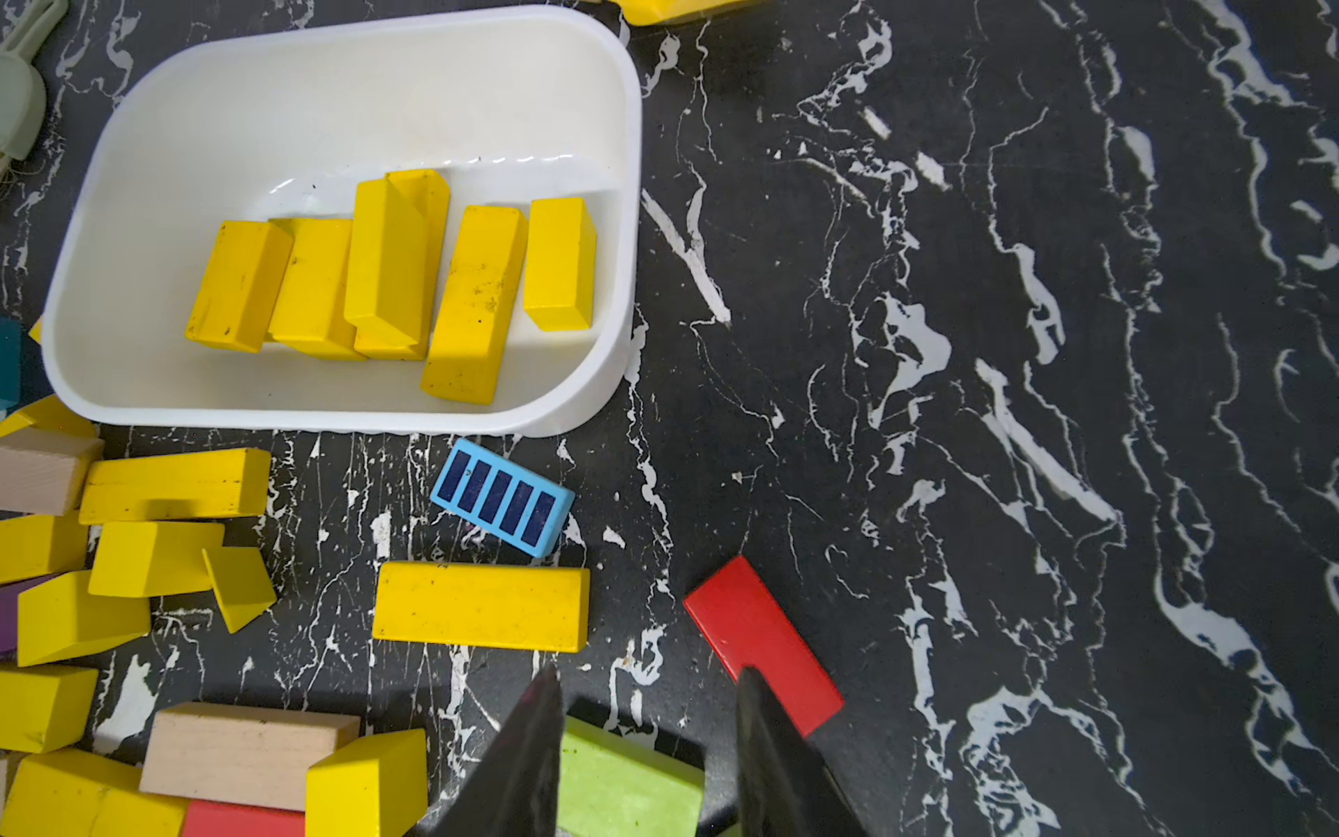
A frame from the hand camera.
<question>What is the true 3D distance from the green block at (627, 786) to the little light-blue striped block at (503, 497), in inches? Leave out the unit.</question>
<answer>4.5</answer>
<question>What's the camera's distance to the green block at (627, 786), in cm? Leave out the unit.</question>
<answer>17.3</answer>
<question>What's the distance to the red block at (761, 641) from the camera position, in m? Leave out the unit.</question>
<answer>0.177</answer>
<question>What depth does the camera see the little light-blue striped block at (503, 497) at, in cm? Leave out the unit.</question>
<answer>20.3</answer>
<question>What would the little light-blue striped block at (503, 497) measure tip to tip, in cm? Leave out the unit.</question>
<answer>5.9</answer>
